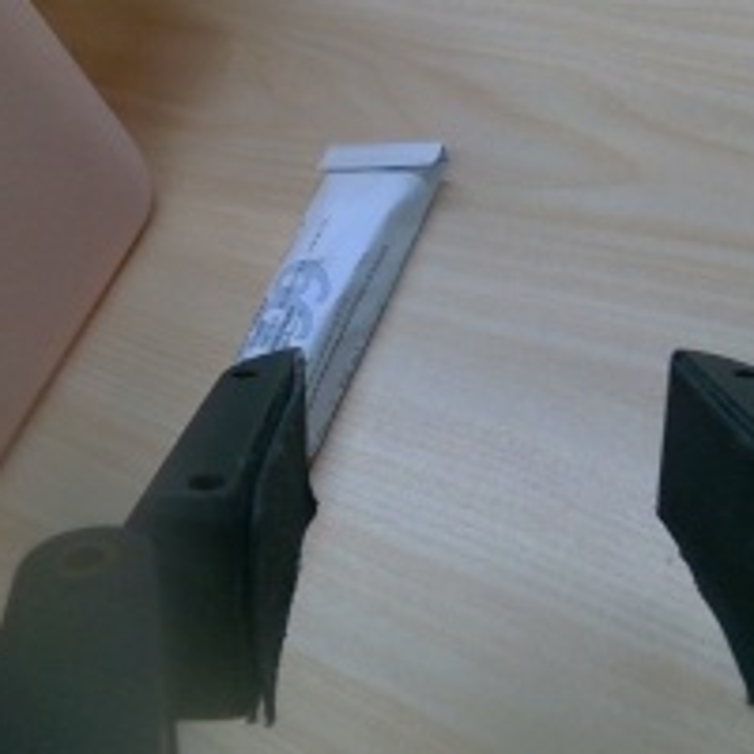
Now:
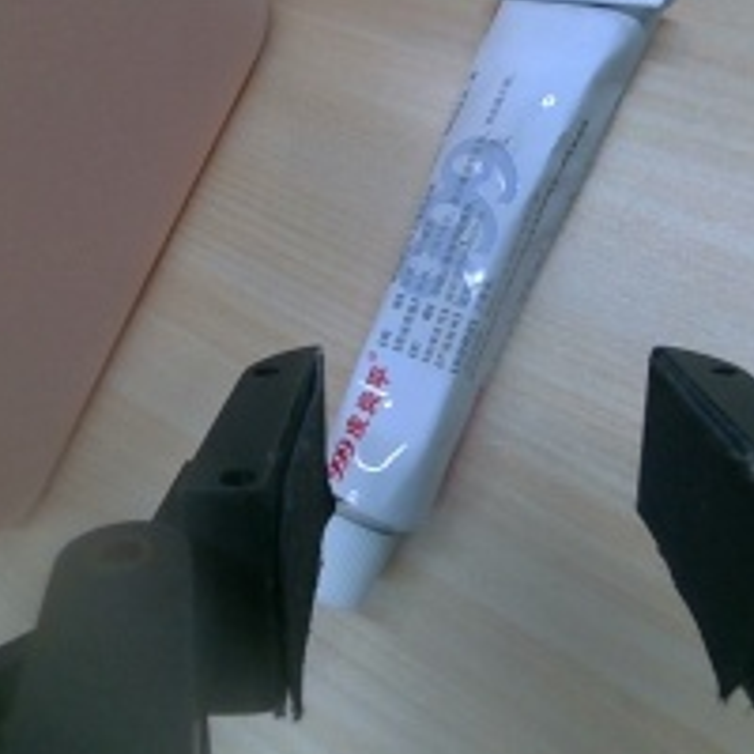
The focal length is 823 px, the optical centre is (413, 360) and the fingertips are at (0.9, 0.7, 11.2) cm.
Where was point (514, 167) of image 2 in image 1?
[327, 278]
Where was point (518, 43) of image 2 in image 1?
[334, 198]
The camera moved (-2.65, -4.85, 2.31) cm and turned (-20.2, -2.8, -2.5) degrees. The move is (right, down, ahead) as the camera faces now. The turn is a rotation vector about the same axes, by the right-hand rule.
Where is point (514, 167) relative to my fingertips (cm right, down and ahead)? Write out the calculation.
Same point in image 1: (327, 278)
Lens distortion: small
Corrected for the turn = (327, 278) rotated by (20.2, 2.8, 2.5) degrees = (372, -42)
Shift in y = -42 − 167 = -209 px
Pixels from centre = -42 − 360 = -402 px
Depth = (focal length × move down − pixels from centre × move ahead) ÷ shift = (823 × (-4.85) − (-402) × 2.31) ÷ (-209) = (-3991.55 − (-928.62)) ÷ (-209) = -3062.93 ÷ (-209) = 14.7 cm
Right of the camera = (x − centre x) × depth ÷ focal length = (514 − 413) × 14.7 ÷ 823 = 1.8 cm
Down from the camera = (y − centre y) × depth ÷ focal length = (167 − 360) × 14.7 ÷ 823 = -3.4 cm
Offset = (right, down, depth) − fingertips = (1.8, -3.4, 14.7) − (0.9, 0.7, 11.2) = (0.9, -4.1, 3.5) cm
Between the fingers? no
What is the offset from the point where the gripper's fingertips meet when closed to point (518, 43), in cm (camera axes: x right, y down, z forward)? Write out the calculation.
Same point in image 1: (334, 198)
Lens distortion: small
Corrected for the turn = (334, 198) rotated by (20.2, 2.8, 2.5) degrees = (381, -143)
Shift in y = -143 − 43 = -186 px
Pixels from centre = -143 − 360 = -503 px
Depth = (focal length × move down − pixels from centre × move ahead) ÷ shift = (823 × (-4.85) − (-503) × 2.31) ÷ (-186) = (-3991.55 − (-1161.93)) ÷ (-186) = -2829.62 ÷ (-186) = 15.2 cm
Right of the camera = (x − centre x) × depth ÷ focal length = (518 − 413) × 15.2 ÷ 823 = 1.9 cm
Down from the camera = (y − centre y) × depth ÷ focal length = (43 − 360) × 15.2 ÷ 823 = -5.9 cm
Offset = (right, down, depth) − fingertips = (1.9, -5.9, 15.2) − (0.9, 0.7, 11.2) = (1.0, -6.6, 4.0) cm
Between the fingers? no
